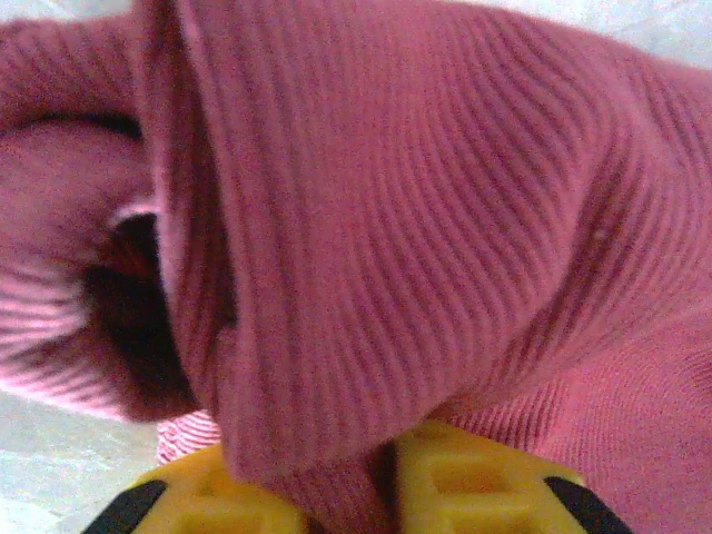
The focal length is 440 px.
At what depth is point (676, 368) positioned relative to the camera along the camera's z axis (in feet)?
0.378

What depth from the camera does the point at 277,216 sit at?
0.158ft

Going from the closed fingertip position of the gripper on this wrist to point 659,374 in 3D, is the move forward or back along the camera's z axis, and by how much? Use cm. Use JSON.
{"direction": "forward", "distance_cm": 2.1}

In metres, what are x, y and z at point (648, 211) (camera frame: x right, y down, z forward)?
(0.041, -0.008, 0.060)

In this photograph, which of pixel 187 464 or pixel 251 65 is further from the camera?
pixel 187 464

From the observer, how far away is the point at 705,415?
0.124 metres

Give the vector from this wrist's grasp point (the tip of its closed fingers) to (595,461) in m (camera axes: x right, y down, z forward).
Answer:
(0.064, 0.016, 0.022)

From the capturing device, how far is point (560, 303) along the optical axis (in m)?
0.064

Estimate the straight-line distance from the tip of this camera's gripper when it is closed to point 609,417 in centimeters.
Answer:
6.9

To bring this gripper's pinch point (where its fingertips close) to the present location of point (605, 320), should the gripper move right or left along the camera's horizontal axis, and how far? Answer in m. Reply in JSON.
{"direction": "right", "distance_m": 0.039}

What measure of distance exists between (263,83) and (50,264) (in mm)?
31

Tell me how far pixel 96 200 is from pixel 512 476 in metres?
0.067

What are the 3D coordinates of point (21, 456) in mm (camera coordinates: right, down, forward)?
(-60, 34, 79)

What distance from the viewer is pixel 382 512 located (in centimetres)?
6.3

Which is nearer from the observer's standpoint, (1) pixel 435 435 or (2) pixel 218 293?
(2) pixel 218 293

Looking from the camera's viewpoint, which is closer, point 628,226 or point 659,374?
point 628,226

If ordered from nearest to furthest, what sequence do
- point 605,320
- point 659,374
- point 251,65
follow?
1. point 251,65
2. point 605,320
3. point 659,374

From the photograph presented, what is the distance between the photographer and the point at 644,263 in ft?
0.205

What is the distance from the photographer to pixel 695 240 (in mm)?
62

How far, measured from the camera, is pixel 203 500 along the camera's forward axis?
0.192ft

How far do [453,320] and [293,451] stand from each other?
0.97 inches

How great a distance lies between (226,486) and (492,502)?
3.7 cm

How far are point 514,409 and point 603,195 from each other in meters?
0.049

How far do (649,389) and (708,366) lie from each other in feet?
0.064

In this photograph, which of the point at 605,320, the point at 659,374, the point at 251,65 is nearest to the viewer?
the point at 251,65

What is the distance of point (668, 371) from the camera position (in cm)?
11.5

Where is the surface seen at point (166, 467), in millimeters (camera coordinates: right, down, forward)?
(-28, 31, 67)
